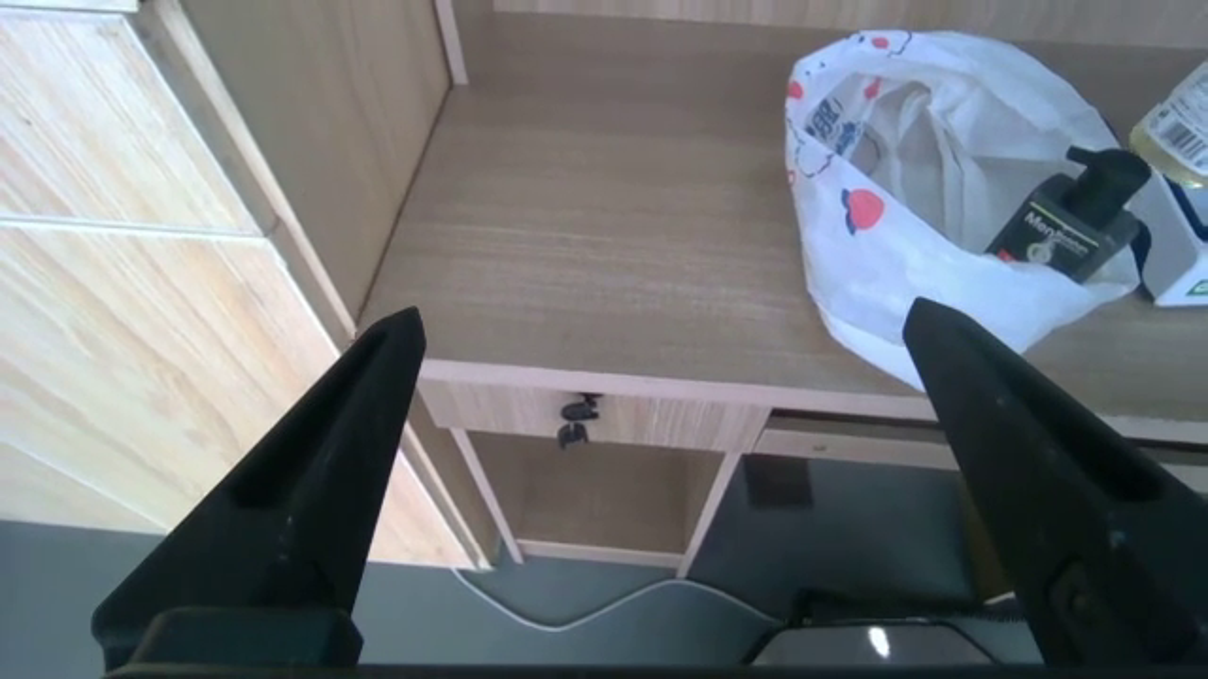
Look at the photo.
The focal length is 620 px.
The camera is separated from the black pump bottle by forty centimetres.
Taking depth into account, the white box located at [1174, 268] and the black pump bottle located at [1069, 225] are fourteen centimetres apart.
